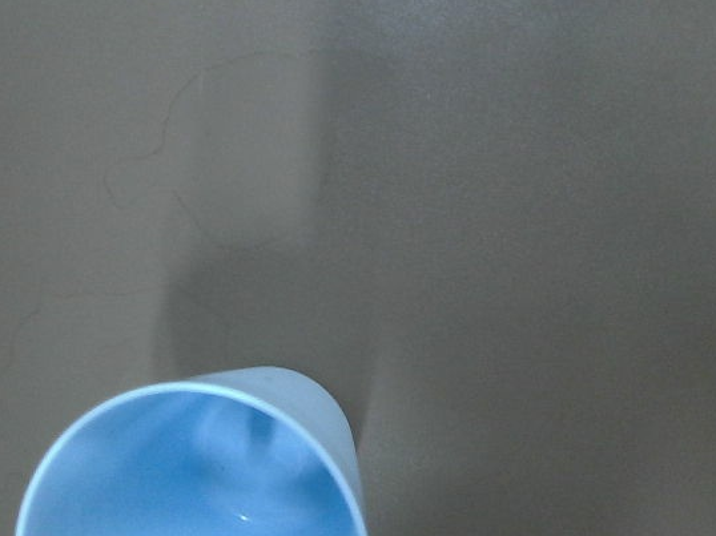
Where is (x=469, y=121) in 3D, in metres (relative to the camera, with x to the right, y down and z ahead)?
(0.038, -0.050, 0.211)

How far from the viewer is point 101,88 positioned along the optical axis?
219mm

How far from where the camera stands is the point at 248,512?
8.34 inches

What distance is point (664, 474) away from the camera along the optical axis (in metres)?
0.208

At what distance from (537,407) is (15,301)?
0.189m

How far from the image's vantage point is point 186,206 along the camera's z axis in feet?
0.713

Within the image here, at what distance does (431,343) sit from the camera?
0.212 m

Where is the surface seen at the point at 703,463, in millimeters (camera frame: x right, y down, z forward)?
(114, 64, 207)

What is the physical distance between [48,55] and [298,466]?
0.570ft

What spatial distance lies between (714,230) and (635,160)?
0.113 feet

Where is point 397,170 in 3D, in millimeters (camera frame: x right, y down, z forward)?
(14, -34, 213)

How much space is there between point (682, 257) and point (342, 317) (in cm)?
11.5

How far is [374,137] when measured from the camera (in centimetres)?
21.3

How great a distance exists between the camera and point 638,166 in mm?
208

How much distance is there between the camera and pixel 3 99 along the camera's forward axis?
22.1cm

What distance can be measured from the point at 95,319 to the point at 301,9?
0.438ft

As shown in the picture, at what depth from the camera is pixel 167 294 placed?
21.8cm

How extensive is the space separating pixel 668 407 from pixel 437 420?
7.6cm
